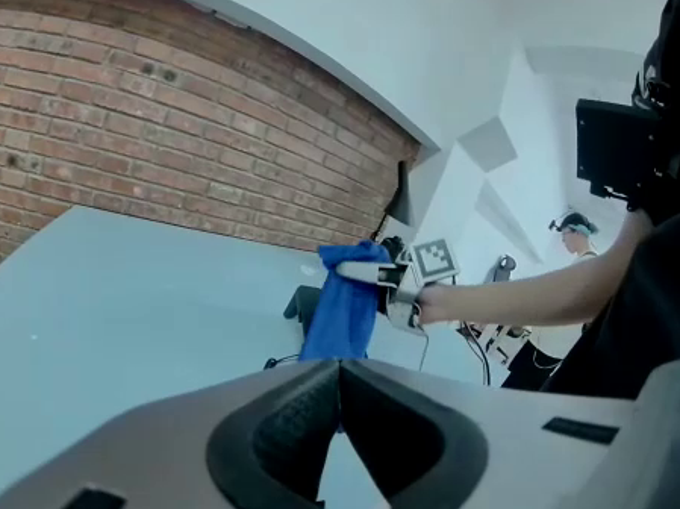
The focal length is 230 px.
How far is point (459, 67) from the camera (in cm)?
84.0
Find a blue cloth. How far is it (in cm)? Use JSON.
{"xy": [341, 327], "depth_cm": 34.4}
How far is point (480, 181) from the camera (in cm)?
117.9
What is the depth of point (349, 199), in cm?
100.1
